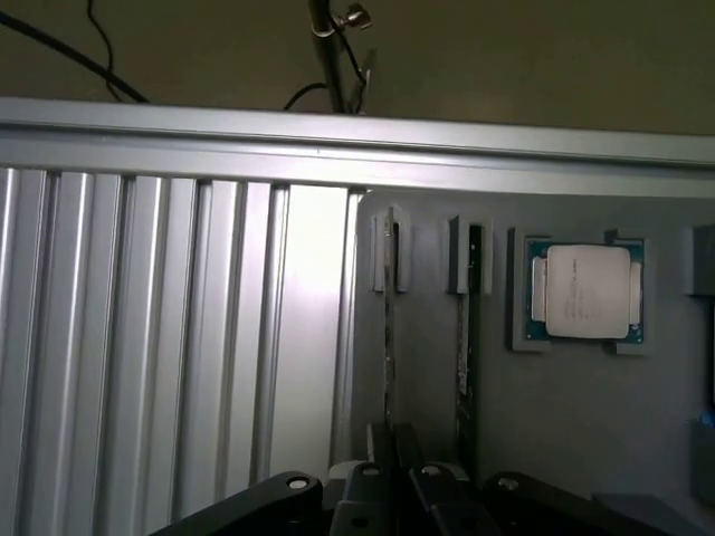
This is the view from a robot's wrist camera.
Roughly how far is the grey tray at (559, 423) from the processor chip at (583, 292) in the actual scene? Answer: 65 mm
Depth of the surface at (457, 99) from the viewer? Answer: 1083 mm
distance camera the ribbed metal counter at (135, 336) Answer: 227 mm
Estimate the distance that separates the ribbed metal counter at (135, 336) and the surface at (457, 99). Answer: 1038 mm
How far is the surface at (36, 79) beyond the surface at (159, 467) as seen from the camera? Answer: 871 mm
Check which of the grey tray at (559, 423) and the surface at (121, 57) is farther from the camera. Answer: the surface at (121, 57)
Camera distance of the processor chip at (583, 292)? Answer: 201 mm
